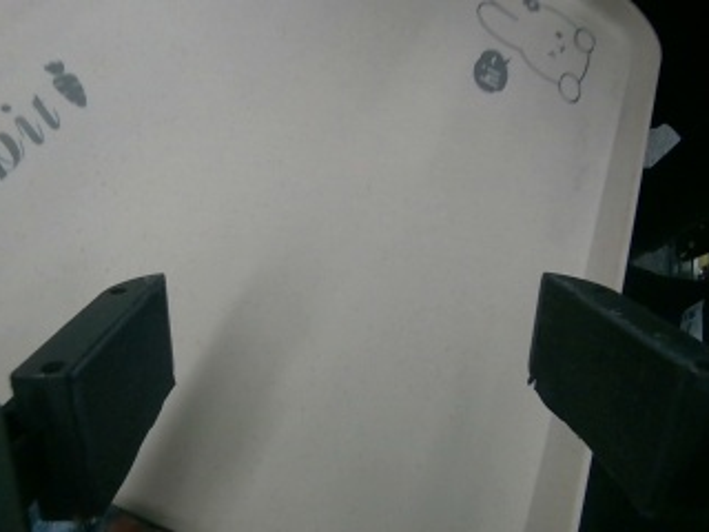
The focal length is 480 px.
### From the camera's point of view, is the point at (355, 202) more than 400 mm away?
Nope.

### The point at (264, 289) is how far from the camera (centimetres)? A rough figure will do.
The point at (264, 289) sits about 16 cm away.

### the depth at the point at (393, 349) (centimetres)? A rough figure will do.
The point at (393, 349) sits about 17 cm away.

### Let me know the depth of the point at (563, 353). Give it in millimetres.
94 mm from the camera.

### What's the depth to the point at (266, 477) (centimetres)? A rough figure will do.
The point at (266, 477) sits about 14 cm away.

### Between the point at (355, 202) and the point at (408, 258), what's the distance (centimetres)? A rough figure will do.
About 3 cm.

